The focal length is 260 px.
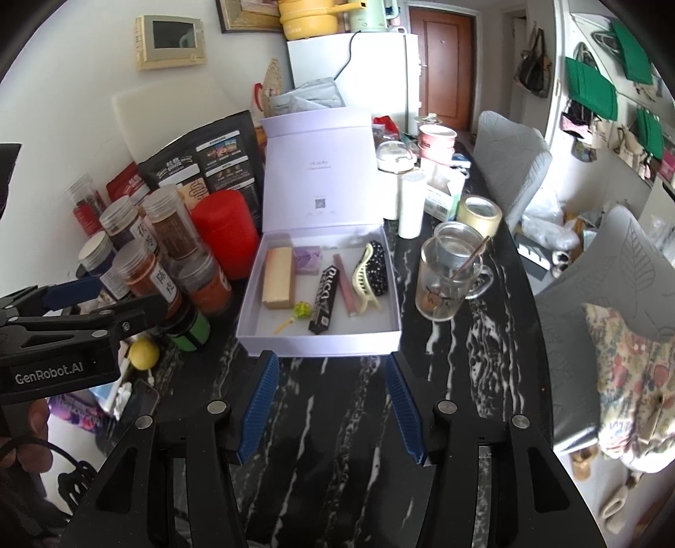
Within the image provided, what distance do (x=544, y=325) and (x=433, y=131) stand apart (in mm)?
522

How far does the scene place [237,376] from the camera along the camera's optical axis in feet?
1.176

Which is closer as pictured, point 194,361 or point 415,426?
point 415,426

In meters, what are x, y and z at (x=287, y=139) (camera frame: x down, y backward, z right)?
(-0.315, -0.482, -0.096)

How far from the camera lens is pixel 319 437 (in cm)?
29.4

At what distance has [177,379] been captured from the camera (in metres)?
0.358

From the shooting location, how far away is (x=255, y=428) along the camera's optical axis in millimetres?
82

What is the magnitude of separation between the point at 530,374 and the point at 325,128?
1.950ft

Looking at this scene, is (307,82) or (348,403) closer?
(348,403)

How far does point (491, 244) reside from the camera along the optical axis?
47.9 centimetres

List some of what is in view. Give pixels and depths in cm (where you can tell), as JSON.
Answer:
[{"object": "black tube", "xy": [324, 299], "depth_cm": 39.5}, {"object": "open lilac box", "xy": [321, 344], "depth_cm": 33.9}, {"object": "tape roll", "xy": [479, 215]}, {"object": "white cylinder", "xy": [411, 207], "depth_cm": 45.2}, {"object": "glass mug", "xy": [443, 278]}, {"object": "gold box", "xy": [279, 276], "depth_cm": 41.2}]

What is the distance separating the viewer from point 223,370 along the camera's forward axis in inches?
14.41

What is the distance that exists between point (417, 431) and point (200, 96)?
29.65 inches

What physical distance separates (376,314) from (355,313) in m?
0.033

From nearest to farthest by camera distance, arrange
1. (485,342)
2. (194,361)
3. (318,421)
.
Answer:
(318,421)
(485,342)
(194,361)

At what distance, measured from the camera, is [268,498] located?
0.793 feet

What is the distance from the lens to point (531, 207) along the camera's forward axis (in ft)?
4.747

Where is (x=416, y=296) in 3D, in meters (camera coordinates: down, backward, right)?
(0.014, -0.395, 0.132)
